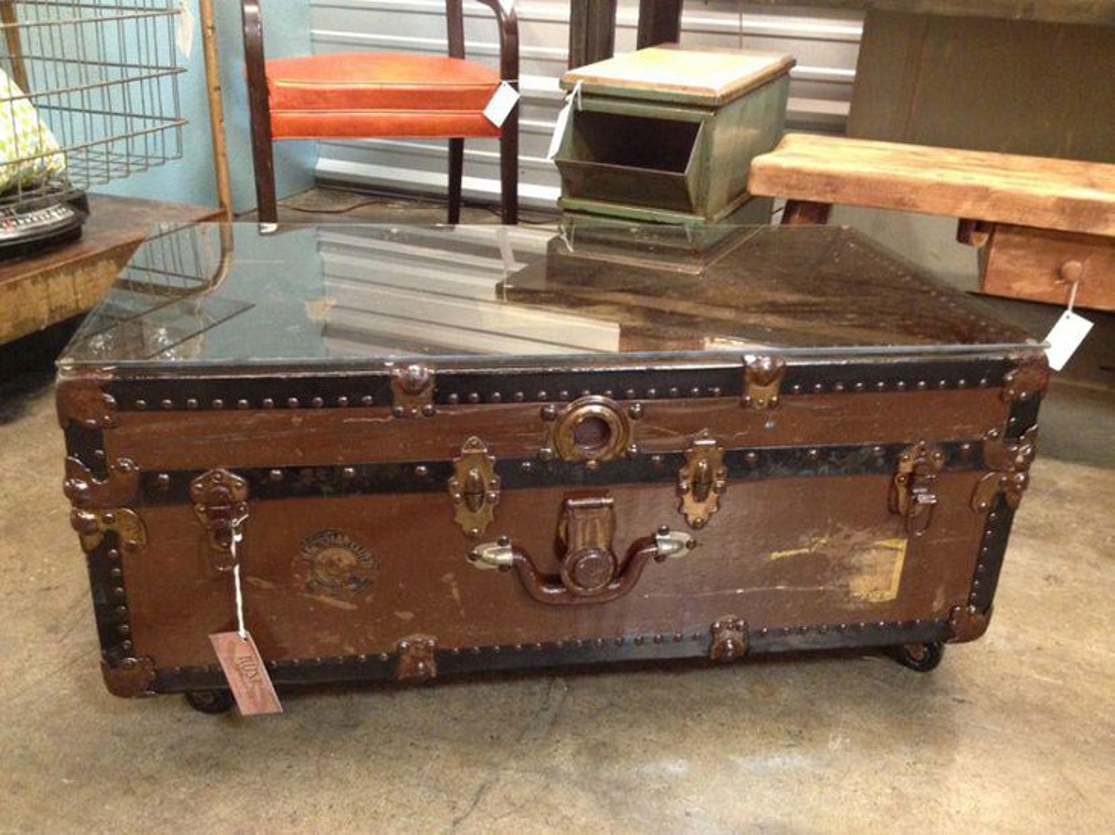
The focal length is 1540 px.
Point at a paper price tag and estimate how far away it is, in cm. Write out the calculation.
Position in the image: (246, 673)
Opposite edges: (223, 632), (266, 712)
Span in pixels = sqrt((266 - 223)^2 + (712 - 632)^2) = 91 px
Physical span ≈ 9.4 cm
Depth = focal length * physical span / span in pixels = 1540 * 9.4 / 91 = 159.1 cm
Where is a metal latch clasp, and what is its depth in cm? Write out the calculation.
Position in the image: (220, 513)
Opposite edges: (216, 470), (226, 570)
Span in pixels = sqrt((226 - 216)^2 + (570 - 470)^2) = 100 px
Physical span ≈ 10.0 cm
Depth = focal length * physical span / span in pixels = 1540 * 10.0 / 100 = 154.0 cm
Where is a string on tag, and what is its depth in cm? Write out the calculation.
Position in the image: (237, 583)
Opposite edges: (234, 528), (243, 640)
Span in pixels = sqrt((243 - 234)^2 + (640 - 528)^2) = 112 px
Physical span ≈ 11.2 cm
Depth = focal length * physical span / span in pixels = 1540 * 11.2 / 112 = 154.0 cm
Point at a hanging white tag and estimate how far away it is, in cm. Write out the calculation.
Position in the image: (562, 121)
Opposite edges: (549, 157), (579, 81)
Span in pixels = sqrt((579 - 549)^2 + (157 - 81)^2) = 82 px
Physical span ≈ 12.3 cm
Depth = focal length * physical span / span in pixels = 1540 * 12.3 / 82 = 231.0 cm
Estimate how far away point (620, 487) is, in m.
1.59
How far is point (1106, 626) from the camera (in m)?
1.92
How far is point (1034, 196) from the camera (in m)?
2.08
